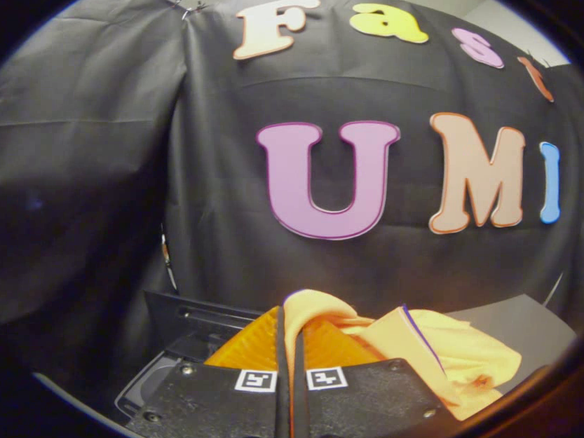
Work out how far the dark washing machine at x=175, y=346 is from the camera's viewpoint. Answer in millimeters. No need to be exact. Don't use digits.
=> Three hundred fifty-six millimetres
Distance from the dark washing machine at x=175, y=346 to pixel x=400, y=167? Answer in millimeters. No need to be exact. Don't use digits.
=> Six hundred thirty-four millimetres
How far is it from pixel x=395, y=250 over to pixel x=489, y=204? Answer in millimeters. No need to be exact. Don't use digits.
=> Two hundred seventy millimetres
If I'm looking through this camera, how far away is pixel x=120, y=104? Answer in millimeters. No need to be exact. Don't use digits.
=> Three hundred eleven millimetres
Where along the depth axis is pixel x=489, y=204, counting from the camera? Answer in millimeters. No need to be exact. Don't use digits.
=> Three hundred eighty-one millimetres
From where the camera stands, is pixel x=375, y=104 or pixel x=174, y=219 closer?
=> Pixel x=375, y=104
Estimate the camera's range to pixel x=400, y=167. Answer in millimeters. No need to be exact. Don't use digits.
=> Four hundred thirty-three millimetres
